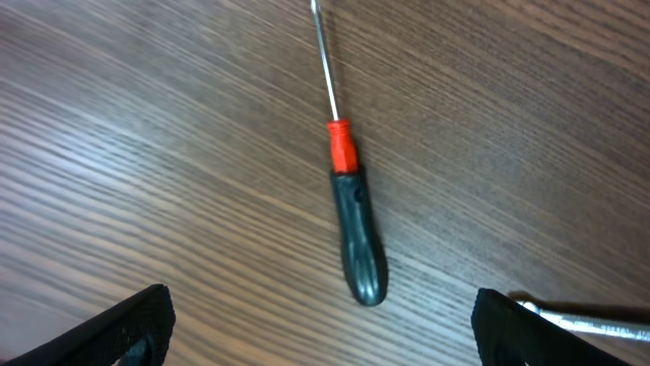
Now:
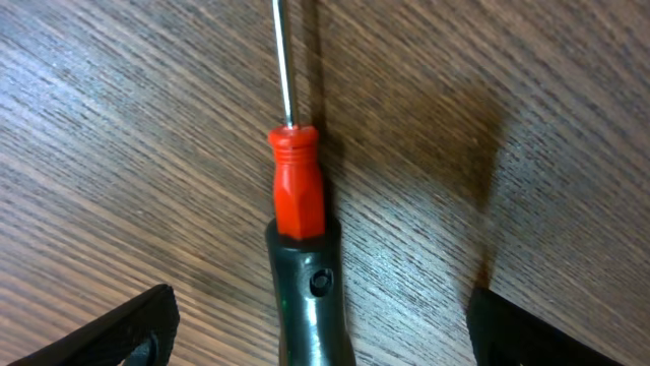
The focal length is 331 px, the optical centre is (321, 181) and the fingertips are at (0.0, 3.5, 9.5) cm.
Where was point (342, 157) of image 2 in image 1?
[363, 133]
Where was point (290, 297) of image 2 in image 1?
[344, 202]
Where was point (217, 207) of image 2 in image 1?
[300, 172]
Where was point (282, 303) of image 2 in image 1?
[340, 208]
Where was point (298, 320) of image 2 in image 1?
[349, 216]
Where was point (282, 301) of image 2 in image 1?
[340, 207]
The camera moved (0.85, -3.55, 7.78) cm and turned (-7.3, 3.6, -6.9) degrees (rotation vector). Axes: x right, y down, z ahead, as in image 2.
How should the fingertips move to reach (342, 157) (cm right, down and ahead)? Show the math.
Match in image 1: (363, 133)
Lens distortion: small
Without the rotation = (363, 133) rotated by (7.3, -3.6, 6.9) degrees = (351, 94)
Parallax in y = 94 - 157 = -63 px
Pixels from centre = 94 - 181 = -87 px
Depth = (focal length · move down - pixels from centre · move ahead) / parallax = (331 · (-3.55) - (-87) · 7.78) / (-63) = (-1175.05 - (-676.86)) / (-63) = -498.19 / (-63) = 7.9 cm
Right of the camera = (x - centre x) · depth / focal length = (342 - 321) · 7.9 / 331 = 0.5 cm
Down from the camera = (y - centre y) · depth / focal length = (157 - 181) · 7.9 / 331 = -0.6 cm
Offset = (right, down, depth) - fingertips = (0.5, -0.6, 7.9) - (0.0, 3.5, 9.5) = (0.5, -4.1, -1.6) cm
Between the fingers? no
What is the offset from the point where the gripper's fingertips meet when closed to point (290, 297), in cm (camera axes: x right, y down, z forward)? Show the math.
Match in image 1: (344, 202)
Lens distortion: small
Without the rotation = (344, 202) rotated by (7.3, -3.6, 6.9) degrees = (323, 161)
Parallax in y = 161 - 297 = -136 px
Pixels from centre = 161 - 181 = -20 px
Depth = (focal length · move down - pixels from centre · move ahead) / parallax = (331 · (-3.55) - (-20) · 7.78) / (-136) = (-1175.05 - (-155.6)) / (-136) = -1019.45 / (-136) = 7.5 cm
Right of the camera = (x - centre x) · depth / focal length = (290 - 321) · 7.5 / 331 = -0.7 cm
Down from the camera = (y - centre y) · depth / focal length = (297 - 181) · 7.5 / 331 = 2.6 cm
Offset = (right, down, depth) - fingertips = (-0.7, 2.6, 7.5) - (0.0, 3.5, 9.5) = (-0.7, -0.9, -2.0) cm
Between the fingers? maybe
